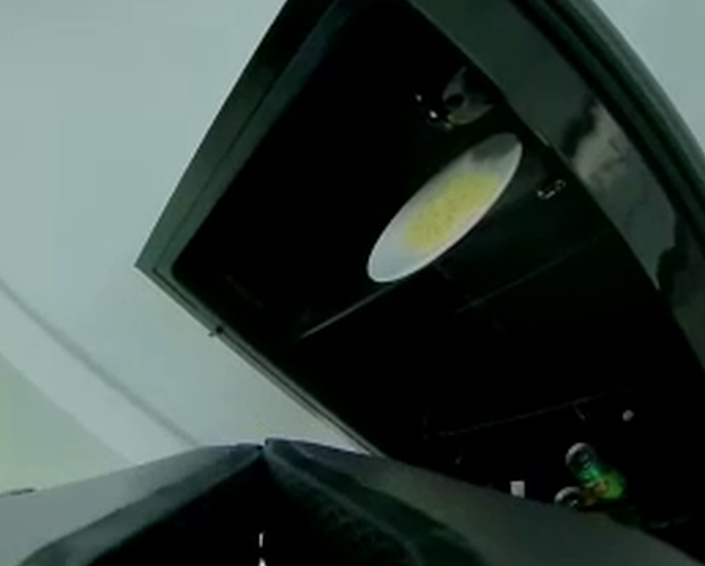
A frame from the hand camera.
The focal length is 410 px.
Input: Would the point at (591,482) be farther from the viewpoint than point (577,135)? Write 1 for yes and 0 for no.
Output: 1
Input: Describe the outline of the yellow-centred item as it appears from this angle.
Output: A slanted oval
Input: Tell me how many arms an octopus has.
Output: An octopus has eight arms.
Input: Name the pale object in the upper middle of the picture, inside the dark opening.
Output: A white plate
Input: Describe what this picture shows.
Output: A tilted view into a dark, box-like compartment holding a white plate with something yellow on it, with a small green item at the lower right and dark gripper parts along the bottom edge.
